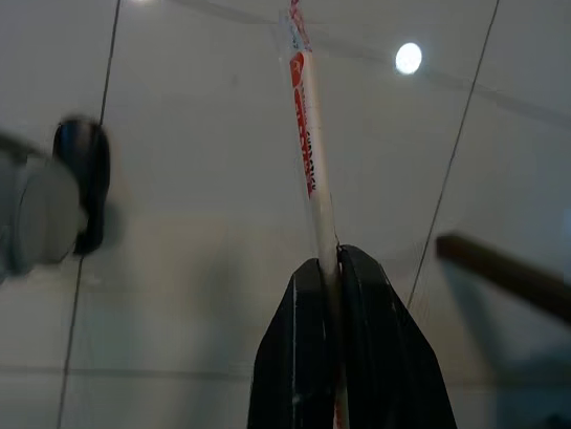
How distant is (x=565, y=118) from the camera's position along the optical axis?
2.759 feet

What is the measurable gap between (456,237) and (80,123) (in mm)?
659

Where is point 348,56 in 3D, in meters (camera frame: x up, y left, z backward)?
(0.261, -0.104, -0.692)

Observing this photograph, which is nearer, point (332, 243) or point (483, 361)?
point (332, 243)

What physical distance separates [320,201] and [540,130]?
35.20 inches

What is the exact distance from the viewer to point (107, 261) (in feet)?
2.16

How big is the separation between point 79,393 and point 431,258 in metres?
0.65

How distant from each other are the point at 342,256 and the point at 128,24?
63.6cm

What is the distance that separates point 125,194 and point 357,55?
1.433 feet

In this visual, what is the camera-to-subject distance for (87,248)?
0.60 meters

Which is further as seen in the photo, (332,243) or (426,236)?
(426,236)

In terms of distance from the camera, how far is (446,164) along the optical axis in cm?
78.1

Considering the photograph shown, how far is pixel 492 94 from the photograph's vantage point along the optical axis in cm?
78.9

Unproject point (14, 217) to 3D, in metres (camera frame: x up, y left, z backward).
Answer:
(-0.002, 0.183, -0.290)

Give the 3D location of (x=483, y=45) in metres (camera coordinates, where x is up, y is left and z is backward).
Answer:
(0.314, -0.368, -0.770)

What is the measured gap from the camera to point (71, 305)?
65.7 cm

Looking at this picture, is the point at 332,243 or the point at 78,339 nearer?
the point at 332,243

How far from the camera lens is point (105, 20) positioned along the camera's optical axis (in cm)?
60.4

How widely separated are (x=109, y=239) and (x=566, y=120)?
0.89 meters

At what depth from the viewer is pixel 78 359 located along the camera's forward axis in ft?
2.19

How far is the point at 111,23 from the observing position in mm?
605
